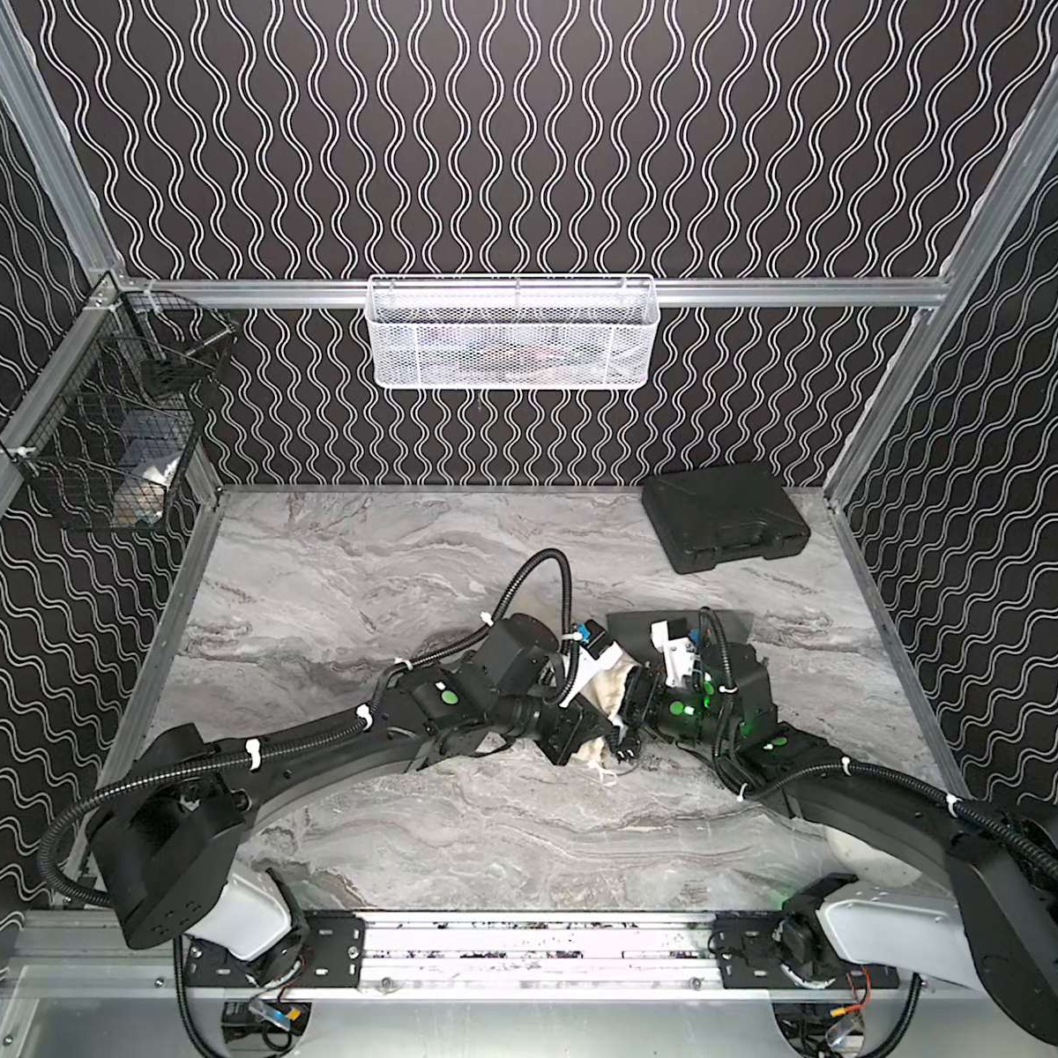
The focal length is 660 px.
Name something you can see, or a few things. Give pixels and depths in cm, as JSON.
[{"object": "black wire basket", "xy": [140, 356], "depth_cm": 97.9}, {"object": "black plastic case", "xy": [707, 516], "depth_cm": 111.9}]
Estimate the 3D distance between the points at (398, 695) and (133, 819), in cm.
21.7
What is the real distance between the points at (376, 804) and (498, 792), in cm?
16.4
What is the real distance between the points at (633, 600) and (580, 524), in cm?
18.5
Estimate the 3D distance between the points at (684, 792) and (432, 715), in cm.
46.2
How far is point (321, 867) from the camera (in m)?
0.821
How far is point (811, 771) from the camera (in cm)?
60.4
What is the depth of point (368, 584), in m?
1.096
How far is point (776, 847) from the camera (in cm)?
83.9
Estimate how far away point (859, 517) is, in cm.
120.6
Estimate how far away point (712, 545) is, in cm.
106.9
